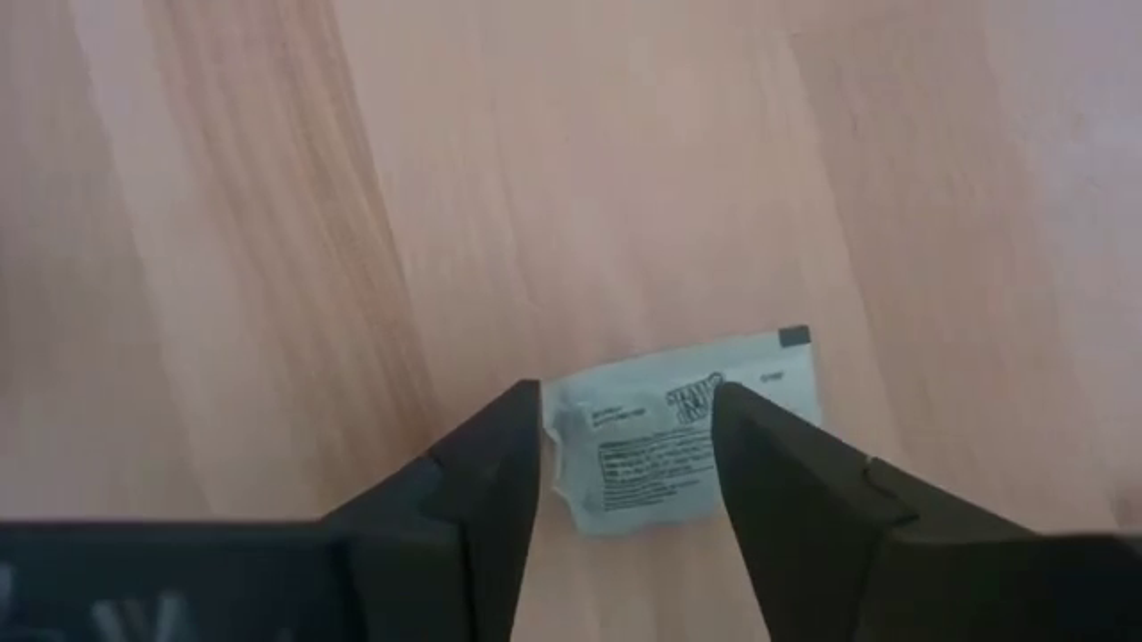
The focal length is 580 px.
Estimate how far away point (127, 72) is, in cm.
11.4
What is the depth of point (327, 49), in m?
0.119
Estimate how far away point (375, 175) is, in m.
0.119
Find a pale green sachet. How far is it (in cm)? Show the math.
Position in the image: (682, 452)
Edge pixels: (669, 349), (702, 515)
Size in the image = √((702 − 669)² + (515 − 349)²) = 169 px
Real size ≈ 3.7 cm
Depth = focal length × real size ÷ size in the image = 580 × 3.7 ÷ 169 = 12.7 cm
